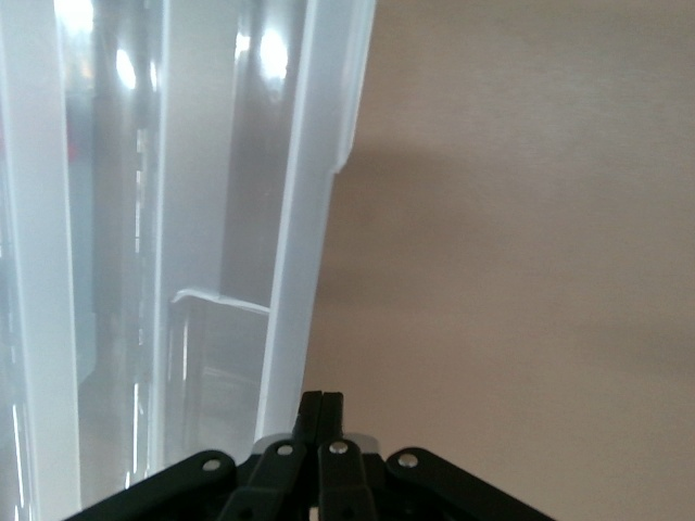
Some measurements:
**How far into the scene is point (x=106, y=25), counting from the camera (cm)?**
28.2 centimeters

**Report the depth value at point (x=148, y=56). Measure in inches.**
11.4 inches

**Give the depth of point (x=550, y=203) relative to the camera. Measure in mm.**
275 millimeters

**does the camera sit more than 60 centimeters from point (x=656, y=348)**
no

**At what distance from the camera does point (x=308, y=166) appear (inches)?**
6.4 inches

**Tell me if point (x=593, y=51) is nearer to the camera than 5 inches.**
no

